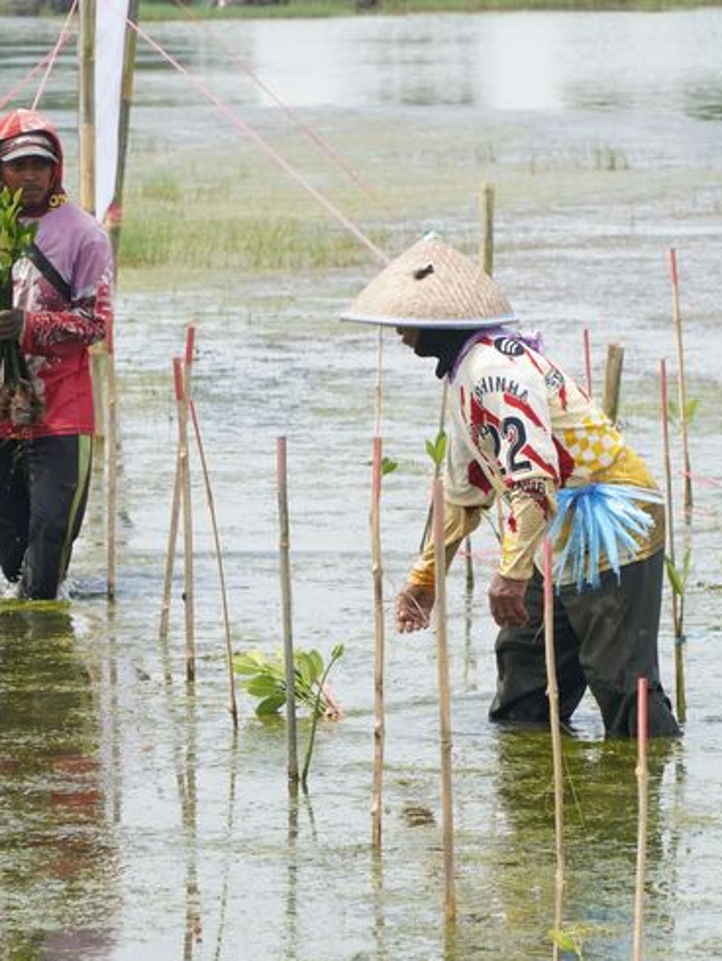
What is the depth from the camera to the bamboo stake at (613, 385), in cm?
1753.1
